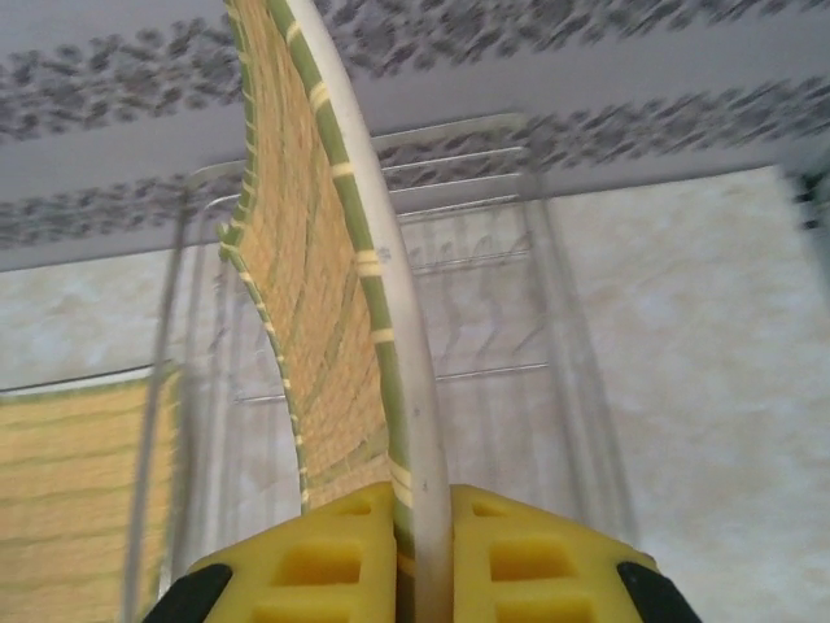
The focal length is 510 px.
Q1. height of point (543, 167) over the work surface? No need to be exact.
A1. 4 cm

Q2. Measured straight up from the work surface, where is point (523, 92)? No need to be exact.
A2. 13 cm

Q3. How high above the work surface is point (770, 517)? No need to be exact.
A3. 0 cm

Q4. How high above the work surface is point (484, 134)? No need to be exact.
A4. 9 cm

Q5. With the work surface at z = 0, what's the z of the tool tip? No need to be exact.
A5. 34 cm

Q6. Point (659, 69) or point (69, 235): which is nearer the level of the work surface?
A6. point (69, 235)

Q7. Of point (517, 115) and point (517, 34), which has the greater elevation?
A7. point (517, 34)

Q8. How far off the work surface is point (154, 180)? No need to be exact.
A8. 10 cm

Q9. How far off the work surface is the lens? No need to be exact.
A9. 44 cm

